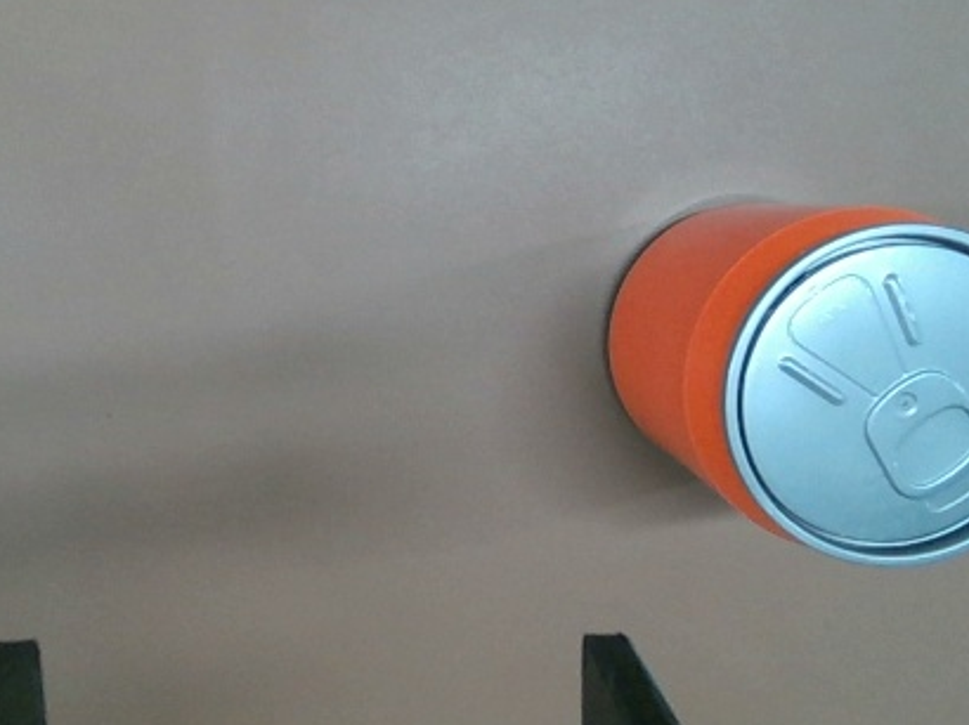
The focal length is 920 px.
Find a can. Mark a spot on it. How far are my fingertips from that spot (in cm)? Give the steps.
Where the fingertips would meet: at (314, 650), depth ≈ 16.4 cm
Can: at (859, 371), depth ≈ 42.9 cm
Ahead = object depth - fingertip depth = 42.9 - 16.4 = 26.5 cm
Right of the fingertips ≈ 23.9 cm
Down from the fingertips ≈ -3.4 cm
Straight-line distance = sqrt(ahead^2 + right^2 + down^2) = sqrt(26.5^2 + 23.9^2 + (-3.4)^2) = 35.8 cm
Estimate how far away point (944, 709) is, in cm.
66.3
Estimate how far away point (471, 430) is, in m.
0.64
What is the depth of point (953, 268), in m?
0.42
